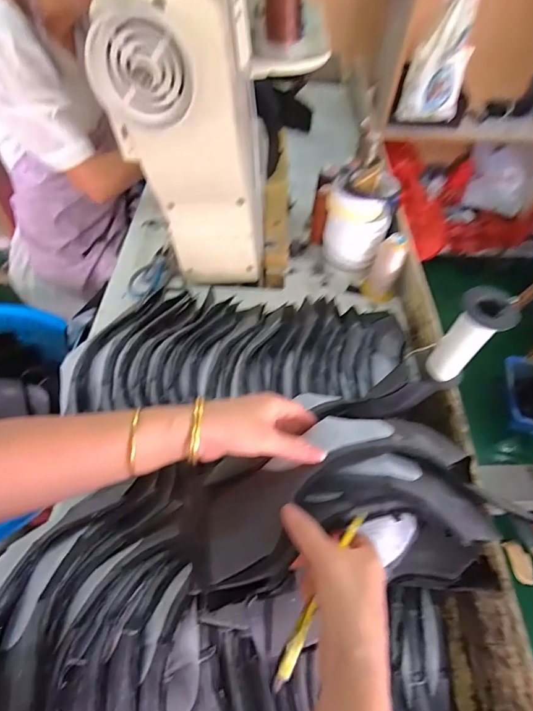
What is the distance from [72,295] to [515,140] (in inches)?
73.33

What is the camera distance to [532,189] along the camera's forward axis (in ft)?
5.76

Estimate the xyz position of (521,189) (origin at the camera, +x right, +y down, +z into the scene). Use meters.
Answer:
(1.146, -0.745, 1.772)

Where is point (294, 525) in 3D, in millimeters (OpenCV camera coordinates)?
(23, 139, 320)

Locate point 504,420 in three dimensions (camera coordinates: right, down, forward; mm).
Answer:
(884, 242, 1449)

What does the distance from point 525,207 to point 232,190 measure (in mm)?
1797

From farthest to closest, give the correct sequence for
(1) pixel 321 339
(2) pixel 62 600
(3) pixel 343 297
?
(3) pixel 343 297 > (1) pixel 321 339 > (2) pixel 62 600

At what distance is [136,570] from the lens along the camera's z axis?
0.42m

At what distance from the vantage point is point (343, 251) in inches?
28.42

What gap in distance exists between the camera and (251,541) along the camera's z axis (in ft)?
1.09

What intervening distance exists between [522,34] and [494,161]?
480mm

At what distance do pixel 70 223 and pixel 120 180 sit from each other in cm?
27.7

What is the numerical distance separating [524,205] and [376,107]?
83.7cm

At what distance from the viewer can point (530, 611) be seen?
113.1 cm

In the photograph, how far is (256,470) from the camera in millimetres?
388

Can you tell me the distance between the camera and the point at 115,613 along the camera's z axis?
15.33 inches

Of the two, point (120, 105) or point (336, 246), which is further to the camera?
point (336, 246)

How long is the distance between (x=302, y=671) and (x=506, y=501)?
100.0 cm

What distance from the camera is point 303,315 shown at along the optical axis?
628 mm

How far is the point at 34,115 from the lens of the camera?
706 mm

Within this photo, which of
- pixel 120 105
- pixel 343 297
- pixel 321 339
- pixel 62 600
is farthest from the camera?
pixel 343 297

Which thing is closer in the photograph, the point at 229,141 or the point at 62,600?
the point at 62,600

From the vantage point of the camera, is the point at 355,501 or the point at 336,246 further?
the point at 336,246
